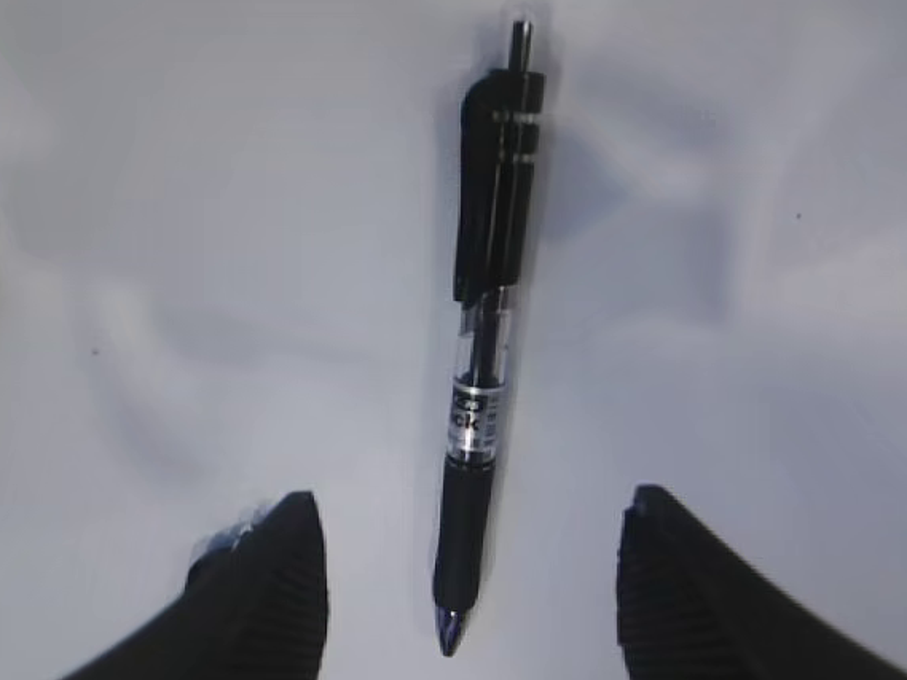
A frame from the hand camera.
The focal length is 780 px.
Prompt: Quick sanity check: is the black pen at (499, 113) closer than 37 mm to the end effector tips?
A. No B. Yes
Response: A. No

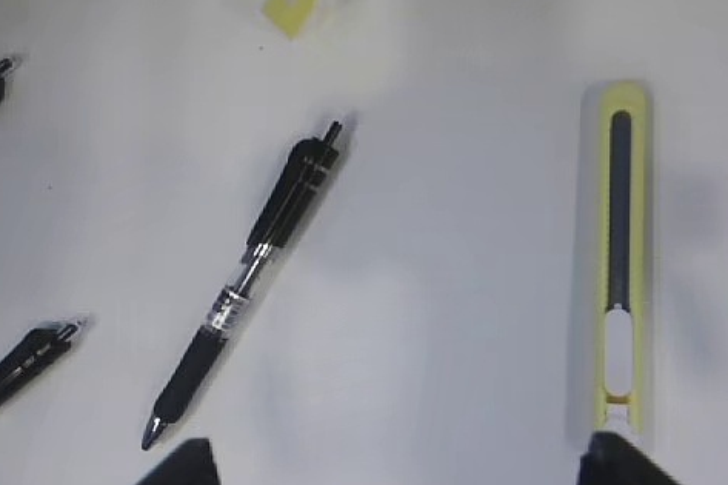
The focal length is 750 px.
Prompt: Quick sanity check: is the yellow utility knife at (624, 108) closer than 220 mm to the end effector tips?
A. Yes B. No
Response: A. Yes

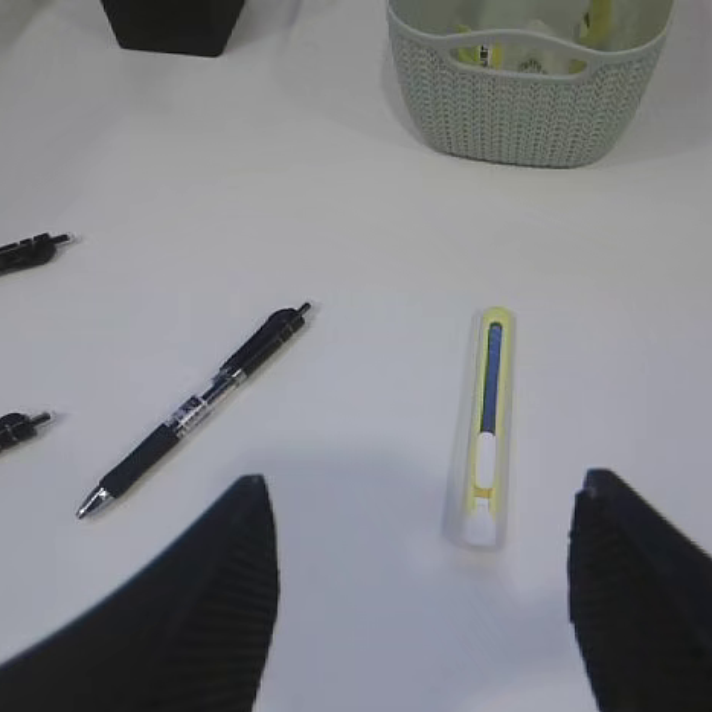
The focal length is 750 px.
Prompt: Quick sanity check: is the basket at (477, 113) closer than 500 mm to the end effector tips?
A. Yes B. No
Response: A. Yes

